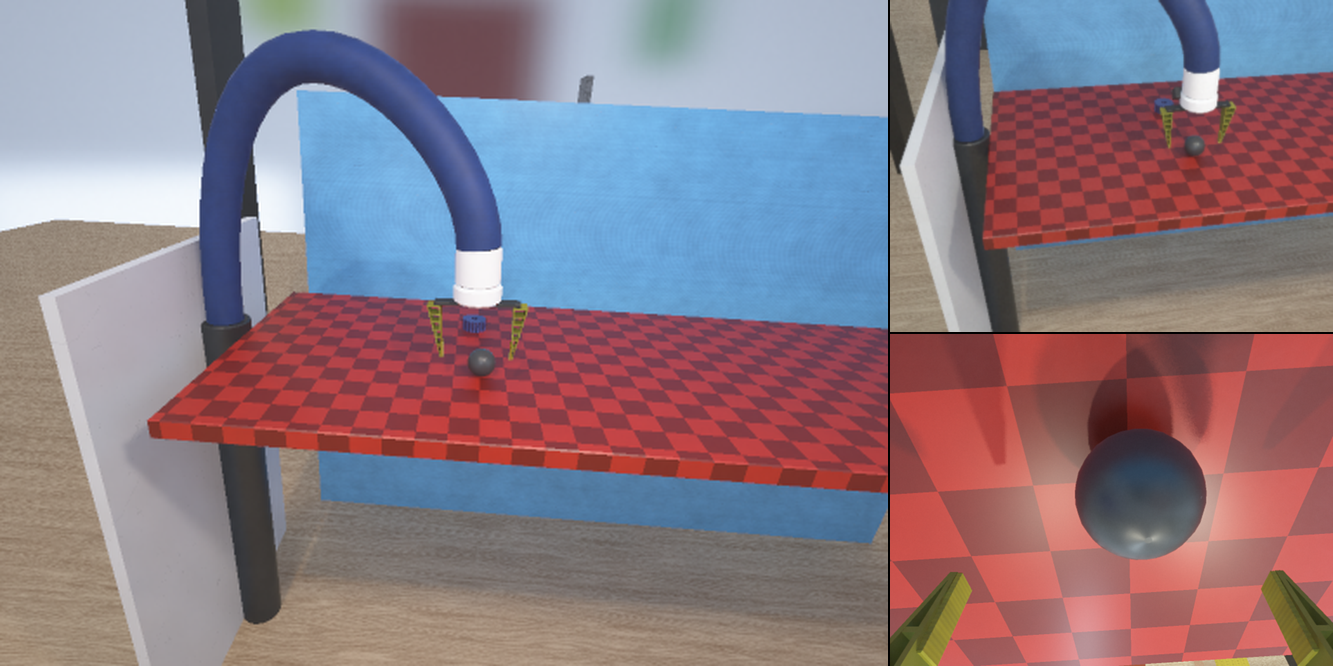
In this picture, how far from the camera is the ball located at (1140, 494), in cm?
7.7

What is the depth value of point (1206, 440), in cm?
11.3

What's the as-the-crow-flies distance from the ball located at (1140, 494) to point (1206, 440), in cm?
5.2

